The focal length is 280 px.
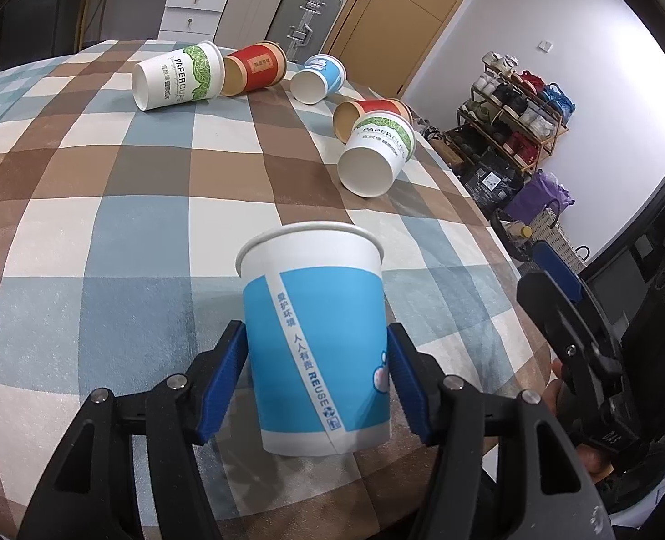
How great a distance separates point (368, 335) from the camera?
0.327 feet

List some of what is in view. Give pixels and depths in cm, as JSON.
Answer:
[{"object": "checked tablecloth", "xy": [96, 242], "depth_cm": 12.2}]

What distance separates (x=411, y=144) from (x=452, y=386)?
0.26 meters

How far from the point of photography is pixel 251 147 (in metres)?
0.24

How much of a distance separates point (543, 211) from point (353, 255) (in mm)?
1364

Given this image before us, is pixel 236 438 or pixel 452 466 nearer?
pixel 452 466

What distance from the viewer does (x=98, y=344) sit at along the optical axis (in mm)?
98

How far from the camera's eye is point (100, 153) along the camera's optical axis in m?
0.15

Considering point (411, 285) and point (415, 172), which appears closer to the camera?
point (411, 285)

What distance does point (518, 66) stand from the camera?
4.251 feet

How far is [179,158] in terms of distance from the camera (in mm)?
189

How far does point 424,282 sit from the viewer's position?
23.5 centimetres

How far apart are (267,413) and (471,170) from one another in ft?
5.70

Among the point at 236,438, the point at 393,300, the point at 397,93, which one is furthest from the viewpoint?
the point at 397,93

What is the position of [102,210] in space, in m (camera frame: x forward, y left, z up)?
(0.133, 0.150, 0.037)

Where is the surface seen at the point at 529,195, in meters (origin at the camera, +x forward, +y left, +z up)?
(1.270, -1.134, 0.402)

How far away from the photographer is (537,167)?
4.328ft

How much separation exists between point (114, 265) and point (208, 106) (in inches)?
8.71
